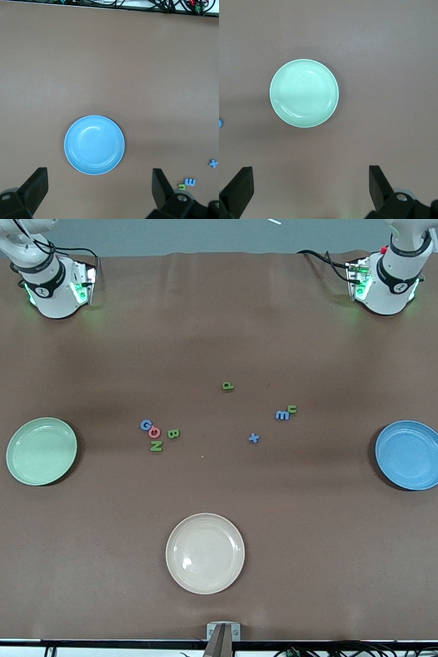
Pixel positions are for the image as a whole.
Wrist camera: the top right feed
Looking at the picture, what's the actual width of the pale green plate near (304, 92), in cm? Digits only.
19.9

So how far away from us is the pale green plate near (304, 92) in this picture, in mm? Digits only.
582

